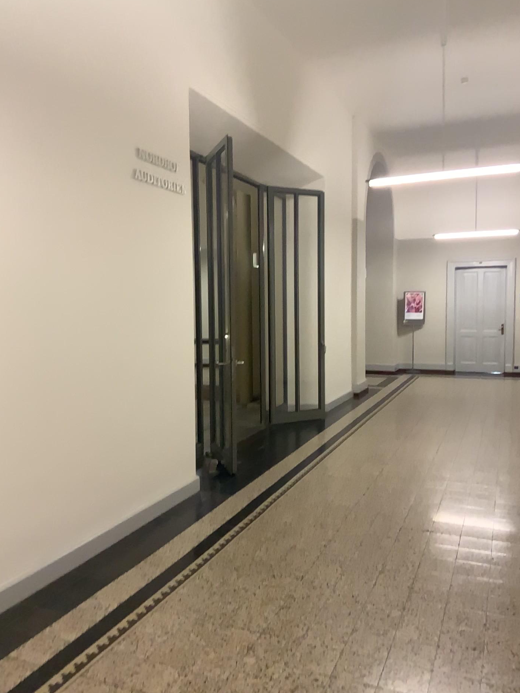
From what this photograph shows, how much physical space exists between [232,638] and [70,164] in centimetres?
279

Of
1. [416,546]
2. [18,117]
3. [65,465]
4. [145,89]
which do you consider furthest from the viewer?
[145,89]

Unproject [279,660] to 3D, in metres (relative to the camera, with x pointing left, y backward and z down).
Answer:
(-0.09, -2.69, 1.41)

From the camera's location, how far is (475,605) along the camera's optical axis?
317 cm

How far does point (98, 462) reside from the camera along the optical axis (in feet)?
12.8

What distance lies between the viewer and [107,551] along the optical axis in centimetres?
392

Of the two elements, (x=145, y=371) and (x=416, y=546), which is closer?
(x=416, y=546)

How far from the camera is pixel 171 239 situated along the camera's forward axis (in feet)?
15.3

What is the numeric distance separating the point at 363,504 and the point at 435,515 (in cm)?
55

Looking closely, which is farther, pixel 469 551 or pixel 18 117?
pixel 469 551

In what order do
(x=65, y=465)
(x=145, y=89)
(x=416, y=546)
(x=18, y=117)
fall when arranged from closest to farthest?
(x=18, y=117) < (x=65, y=465) < (x=416, y=546) < (x=145, y=89)

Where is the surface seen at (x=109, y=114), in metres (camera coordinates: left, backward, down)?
(1.00, -3.92, -1.54)

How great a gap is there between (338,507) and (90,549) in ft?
6.15

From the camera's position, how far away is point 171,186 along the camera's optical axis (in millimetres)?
4645

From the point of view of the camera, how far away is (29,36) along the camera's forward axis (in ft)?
10.6

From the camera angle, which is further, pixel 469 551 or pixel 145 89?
pixel 145 89

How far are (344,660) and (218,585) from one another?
95cm

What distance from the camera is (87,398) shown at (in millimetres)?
3781

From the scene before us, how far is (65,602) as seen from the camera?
10.6 ft

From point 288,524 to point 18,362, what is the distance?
2229 millimetres

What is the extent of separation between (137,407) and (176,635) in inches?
70.2

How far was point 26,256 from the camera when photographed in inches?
127

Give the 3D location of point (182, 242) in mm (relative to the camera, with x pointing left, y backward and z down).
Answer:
(630, -4799, -843)
